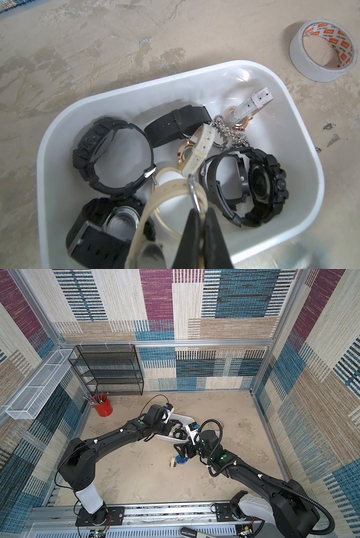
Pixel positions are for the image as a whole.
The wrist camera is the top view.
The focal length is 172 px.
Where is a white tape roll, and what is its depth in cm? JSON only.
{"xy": [299, 52], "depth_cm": 24.7}
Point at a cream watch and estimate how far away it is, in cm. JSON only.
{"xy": [149, 208], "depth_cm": 10.0}
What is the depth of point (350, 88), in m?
0.260
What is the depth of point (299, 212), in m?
0.154
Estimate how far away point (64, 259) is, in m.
0.137
